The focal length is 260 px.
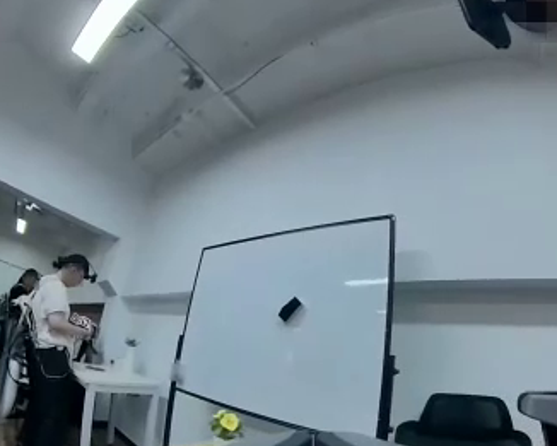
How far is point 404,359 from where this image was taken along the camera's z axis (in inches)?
37.36

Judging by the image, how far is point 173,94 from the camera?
2659 millimetres

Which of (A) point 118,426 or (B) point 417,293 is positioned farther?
(A) point 118,426

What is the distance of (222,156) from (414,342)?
2.372m

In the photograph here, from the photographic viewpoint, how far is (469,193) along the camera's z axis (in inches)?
42.29

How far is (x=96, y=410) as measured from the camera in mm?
2063

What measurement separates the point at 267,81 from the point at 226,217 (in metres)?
1.203

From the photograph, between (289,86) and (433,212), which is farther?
(289,86)

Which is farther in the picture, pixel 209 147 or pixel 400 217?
pixel 209 147

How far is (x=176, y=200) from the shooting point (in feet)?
9.287

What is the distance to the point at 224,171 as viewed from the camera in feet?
8.145

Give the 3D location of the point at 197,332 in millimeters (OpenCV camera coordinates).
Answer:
(-489, 606, 1392)

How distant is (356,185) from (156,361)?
2.199 meters

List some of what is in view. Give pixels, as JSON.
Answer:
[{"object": "distance", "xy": [52, 364]}]

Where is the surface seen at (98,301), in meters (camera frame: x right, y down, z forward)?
(-2.507, 0.911, 3.161)

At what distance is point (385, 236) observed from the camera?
1024 millimetres

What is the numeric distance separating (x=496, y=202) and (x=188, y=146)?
9.642 feet

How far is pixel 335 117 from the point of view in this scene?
1.966m
